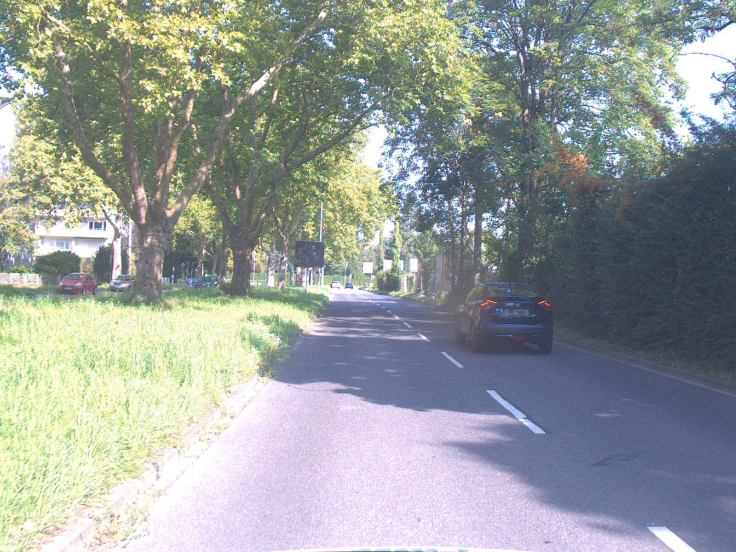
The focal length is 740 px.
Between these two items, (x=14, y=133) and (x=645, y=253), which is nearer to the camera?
(x=645, y=253)

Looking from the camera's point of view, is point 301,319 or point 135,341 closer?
point 135,341

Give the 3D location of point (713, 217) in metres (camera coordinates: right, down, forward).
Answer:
(5.81, -0.93, 12.46)

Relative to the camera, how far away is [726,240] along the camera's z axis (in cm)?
1213

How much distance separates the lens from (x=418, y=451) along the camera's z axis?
22.9 ft

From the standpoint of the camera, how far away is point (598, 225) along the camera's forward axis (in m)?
18.6

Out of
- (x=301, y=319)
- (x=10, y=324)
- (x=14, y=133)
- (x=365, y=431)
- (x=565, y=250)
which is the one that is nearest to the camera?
(x=365, y=431)

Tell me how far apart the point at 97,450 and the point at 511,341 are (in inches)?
449

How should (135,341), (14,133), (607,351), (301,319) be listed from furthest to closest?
(14,133), (301,319), (607,351), (135,341)

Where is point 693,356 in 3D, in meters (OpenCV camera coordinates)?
(5.57, 1.32, 12.69)

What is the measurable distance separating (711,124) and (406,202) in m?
34.4

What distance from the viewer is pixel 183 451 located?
6518mm

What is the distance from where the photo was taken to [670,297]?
14.0 metres

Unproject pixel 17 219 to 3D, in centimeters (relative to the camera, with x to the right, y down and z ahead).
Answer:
(-2524, -387, 5364)

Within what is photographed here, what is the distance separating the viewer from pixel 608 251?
680 inches

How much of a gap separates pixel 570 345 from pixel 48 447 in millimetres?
15819

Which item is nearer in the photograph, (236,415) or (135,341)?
(236,415)

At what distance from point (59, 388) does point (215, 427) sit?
1731mm

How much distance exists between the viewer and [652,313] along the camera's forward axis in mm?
15790

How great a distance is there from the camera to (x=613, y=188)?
18628 mm

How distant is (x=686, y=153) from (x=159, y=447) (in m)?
10.6

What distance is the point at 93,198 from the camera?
5879 centimetres

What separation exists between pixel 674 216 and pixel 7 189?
178 feet
